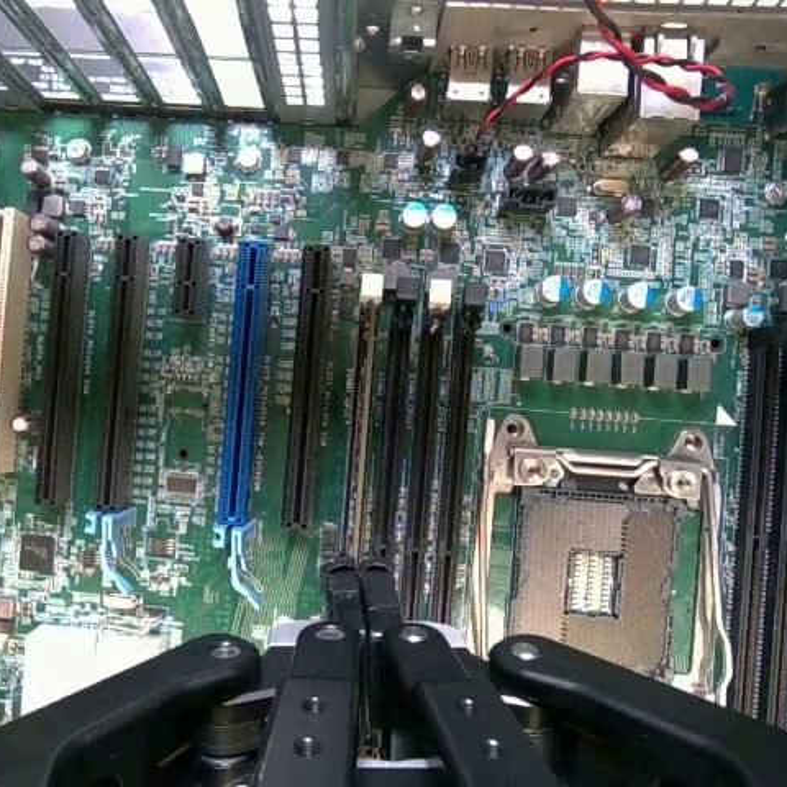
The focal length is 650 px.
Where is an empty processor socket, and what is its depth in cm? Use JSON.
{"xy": [594, 566], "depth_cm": 20.5}
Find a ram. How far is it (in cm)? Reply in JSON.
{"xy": [361, 420], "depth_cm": 20.8}
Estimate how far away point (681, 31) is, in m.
0.18
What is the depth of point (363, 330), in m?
0.20
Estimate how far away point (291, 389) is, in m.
0.21
